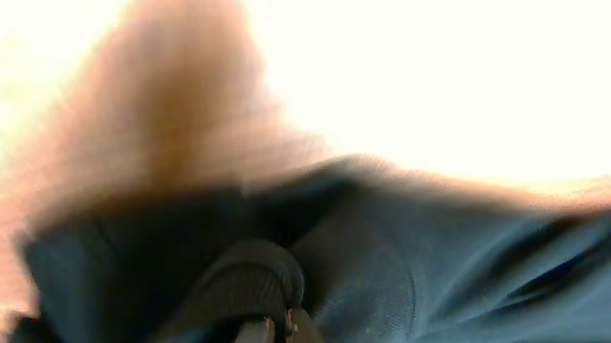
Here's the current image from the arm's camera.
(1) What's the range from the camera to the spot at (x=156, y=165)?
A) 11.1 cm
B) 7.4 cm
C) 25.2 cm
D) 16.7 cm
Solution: D
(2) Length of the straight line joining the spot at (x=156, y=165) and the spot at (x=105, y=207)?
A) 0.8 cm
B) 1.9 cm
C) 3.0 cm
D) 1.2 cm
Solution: C
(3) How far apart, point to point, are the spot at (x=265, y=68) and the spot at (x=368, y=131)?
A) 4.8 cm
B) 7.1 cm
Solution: A
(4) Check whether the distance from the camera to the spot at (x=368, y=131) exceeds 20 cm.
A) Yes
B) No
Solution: B
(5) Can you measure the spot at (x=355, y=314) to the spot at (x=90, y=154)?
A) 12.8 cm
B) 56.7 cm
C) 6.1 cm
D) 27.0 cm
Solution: A
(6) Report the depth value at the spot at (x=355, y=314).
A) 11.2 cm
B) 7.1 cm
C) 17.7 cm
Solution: C
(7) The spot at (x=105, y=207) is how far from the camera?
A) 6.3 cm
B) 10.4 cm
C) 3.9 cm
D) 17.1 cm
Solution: D
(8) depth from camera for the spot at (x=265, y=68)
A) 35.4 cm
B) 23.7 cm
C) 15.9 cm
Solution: C
